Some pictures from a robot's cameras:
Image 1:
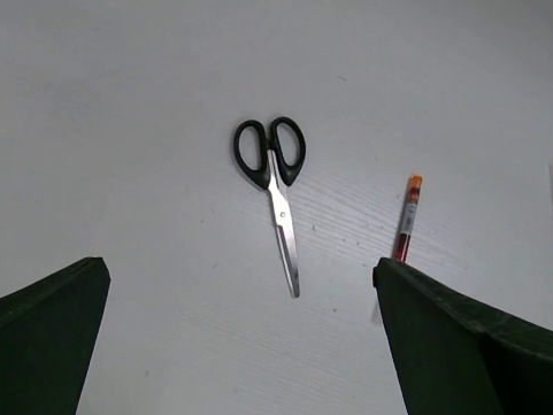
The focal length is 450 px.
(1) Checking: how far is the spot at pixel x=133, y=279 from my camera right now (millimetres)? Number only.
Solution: 351
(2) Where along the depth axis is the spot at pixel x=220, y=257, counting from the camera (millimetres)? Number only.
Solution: 371
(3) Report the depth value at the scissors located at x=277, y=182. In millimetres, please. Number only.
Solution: 391
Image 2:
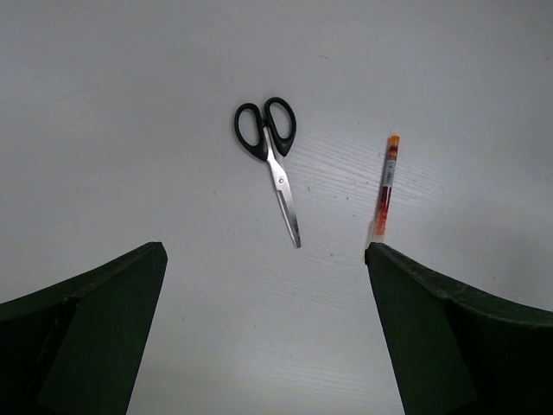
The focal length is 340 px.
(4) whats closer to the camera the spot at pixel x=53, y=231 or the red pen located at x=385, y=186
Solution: spot at pixel x=53, y=231
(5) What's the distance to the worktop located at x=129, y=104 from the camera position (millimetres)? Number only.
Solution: 333
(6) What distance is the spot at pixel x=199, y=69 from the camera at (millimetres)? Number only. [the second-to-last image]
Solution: 395
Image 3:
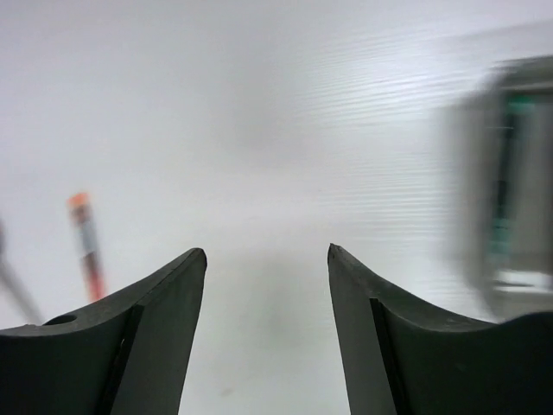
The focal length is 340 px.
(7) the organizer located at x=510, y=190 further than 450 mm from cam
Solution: no
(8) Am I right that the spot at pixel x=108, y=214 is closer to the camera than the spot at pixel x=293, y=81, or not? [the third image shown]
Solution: no
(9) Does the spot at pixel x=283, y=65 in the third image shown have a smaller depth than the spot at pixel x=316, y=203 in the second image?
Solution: yes
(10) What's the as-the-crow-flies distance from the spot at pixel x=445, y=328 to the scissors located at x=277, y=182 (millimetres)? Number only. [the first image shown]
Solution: 299
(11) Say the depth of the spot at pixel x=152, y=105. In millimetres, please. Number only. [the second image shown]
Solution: 336
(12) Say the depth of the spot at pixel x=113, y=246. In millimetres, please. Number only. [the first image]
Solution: 351
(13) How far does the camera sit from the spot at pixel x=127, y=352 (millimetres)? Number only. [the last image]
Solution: 75
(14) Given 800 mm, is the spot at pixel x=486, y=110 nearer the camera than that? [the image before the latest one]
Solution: yes
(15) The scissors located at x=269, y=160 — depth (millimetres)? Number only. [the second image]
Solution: 348
